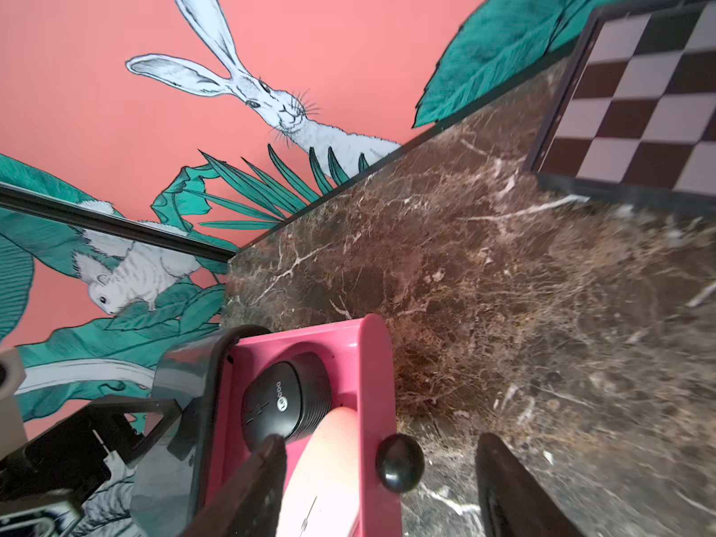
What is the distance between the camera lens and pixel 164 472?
266mm

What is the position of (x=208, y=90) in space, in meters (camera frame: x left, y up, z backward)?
(0.186, 0.208, -0.396)

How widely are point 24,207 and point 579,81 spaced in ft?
2.99

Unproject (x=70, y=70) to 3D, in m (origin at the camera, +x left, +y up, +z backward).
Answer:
(0.342, 0.220, -0.389)

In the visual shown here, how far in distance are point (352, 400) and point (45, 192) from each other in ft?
2.49

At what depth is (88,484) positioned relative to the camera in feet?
0.83

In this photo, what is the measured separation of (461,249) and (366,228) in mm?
159

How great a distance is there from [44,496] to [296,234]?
1.413 ft

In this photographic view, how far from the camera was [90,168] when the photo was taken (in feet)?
1.83

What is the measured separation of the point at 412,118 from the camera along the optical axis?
401mm

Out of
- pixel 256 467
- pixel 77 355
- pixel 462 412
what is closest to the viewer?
pixel 256 467

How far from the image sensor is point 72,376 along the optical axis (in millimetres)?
632

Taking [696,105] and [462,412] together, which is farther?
[462,412]

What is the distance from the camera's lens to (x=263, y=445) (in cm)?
8.8

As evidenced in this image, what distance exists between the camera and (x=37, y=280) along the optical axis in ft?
2.07

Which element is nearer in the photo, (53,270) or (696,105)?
(696,105)

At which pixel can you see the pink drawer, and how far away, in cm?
(370, 354), 20.1 cm

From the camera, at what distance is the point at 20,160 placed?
549 millimetres
